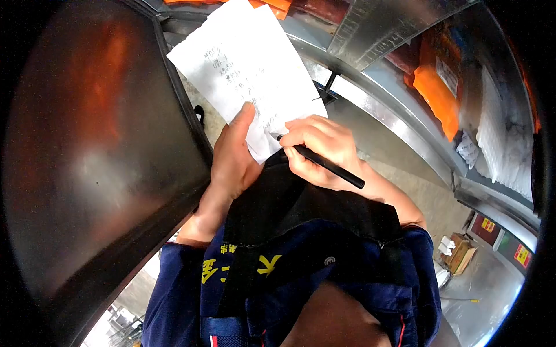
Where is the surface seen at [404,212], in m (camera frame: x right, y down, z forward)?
(0.220, 0.064, 0.237)

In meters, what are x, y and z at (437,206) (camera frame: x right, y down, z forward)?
(1.992, 0.386, 1.447)

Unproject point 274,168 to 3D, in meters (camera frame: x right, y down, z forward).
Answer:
(0.001, -0.008, 0.241)

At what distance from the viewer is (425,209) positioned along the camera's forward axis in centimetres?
133.3

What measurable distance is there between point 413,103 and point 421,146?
0.139m

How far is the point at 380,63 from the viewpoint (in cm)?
29.3

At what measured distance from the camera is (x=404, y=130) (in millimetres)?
361

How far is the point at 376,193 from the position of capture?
0.229 metres

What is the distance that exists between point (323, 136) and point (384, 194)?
15.1cm

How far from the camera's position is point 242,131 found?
0.198m

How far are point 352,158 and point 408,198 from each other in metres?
0.185

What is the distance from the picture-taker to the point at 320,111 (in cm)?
21.9

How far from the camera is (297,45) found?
322 mm

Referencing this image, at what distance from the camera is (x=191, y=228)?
0.255m

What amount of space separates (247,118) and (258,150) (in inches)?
1.89

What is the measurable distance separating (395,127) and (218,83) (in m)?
0.413

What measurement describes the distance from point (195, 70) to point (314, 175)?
7.03 inches

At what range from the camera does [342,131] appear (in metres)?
0.182
